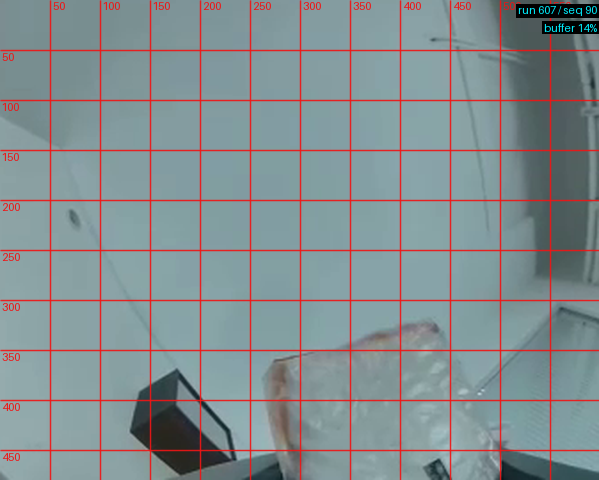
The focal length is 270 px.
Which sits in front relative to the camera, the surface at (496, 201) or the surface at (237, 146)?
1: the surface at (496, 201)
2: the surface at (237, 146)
2
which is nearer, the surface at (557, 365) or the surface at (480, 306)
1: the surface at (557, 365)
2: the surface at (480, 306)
1
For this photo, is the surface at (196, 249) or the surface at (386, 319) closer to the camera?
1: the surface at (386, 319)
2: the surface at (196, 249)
2
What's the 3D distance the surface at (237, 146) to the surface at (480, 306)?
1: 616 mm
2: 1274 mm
2
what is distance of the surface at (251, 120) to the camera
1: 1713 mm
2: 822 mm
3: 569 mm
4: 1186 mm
2
